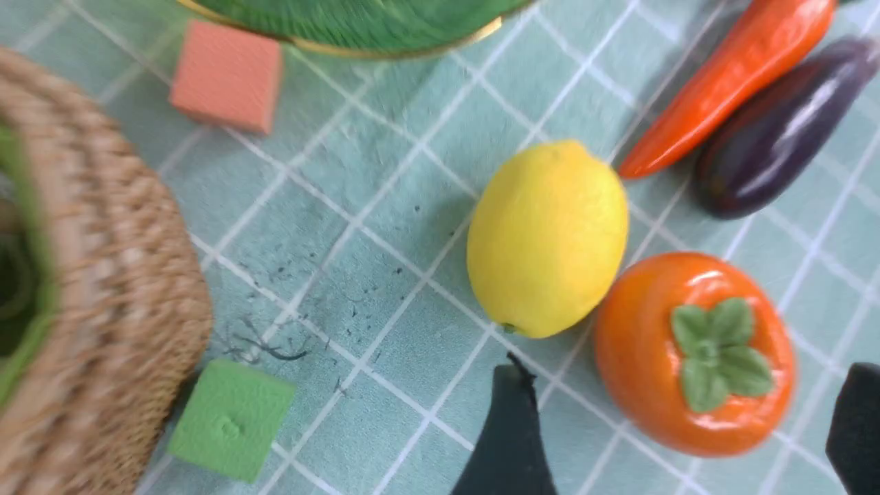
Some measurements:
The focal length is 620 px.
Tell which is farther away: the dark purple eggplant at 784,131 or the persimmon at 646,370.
The dark purple eggplant
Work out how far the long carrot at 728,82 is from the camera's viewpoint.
Roughly 315 mm
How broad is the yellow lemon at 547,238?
Roughly 64 mm
